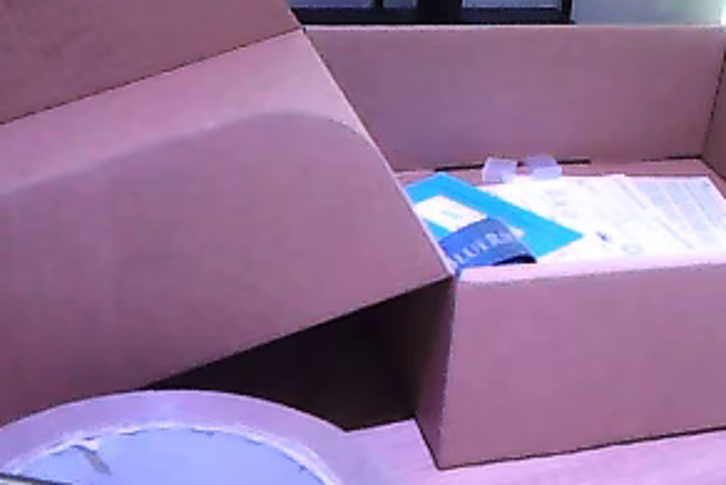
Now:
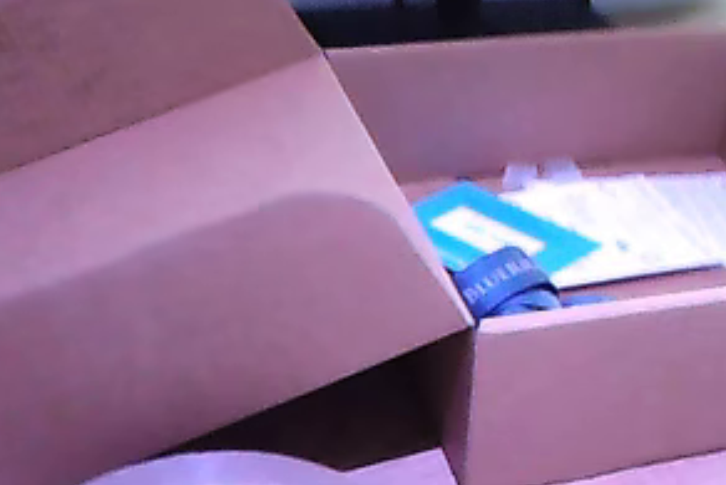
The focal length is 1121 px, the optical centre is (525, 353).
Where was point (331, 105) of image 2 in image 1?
[311, 75]
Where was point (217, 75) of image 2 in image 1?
[192, 44]
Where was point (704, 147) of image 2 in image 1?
[686, 152]
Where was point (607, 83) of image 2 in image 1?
[591, 76]
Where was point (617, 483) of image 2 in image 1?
[598, 458]
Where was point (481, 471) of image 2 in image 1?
[457, 438]
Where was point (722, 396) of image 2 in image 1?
[708, 370]
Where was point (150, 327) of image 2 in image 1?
[111, 250]
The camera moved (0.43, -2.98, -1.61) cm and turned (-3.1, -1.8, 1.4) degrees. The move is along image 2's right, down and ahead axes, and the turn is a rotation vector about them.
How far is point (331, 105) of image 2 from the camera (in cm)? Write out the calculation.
Match in image 1: (311, 75)
Lens distortion: small
Corrected for the turn = (311, 75) rotated by (3.1, 1.8, -1.4) degrees = (337, 16)
Parallax in y = 16 - 105 = -89 px
Pixels from centre = 16 - 353 = -337 px
Depth = (focal length * move down - pixels from centre * move ahead) / parallax = (1121 * (-2.98) - (-337) * (-1.61)) / (-89) = (-3340.58 - 542.57) / (-89) = -3883.15 / (-89) = 43.6 cm
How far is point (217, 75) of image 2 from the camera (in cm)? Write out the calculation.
Match in image 1: (192, 44)
Lens distortion: small
Corrected for the turn = (192, 44) rotated by (3.1, 1.8, -1.4) degrees = (217, -11)
Parallax in y = -11 - 75 = -86 px
Pixels from centre = -11 - 353 = -364 px
Depth = (focal length * move down - pixels from centre * move ahead) / parallax = (1121 * (-2.98) - (-364) * (-1.61)) / (-86) = (-3340.58 - 586.04) / (-86) = -3926.62 / (-86) = 45.7 cm
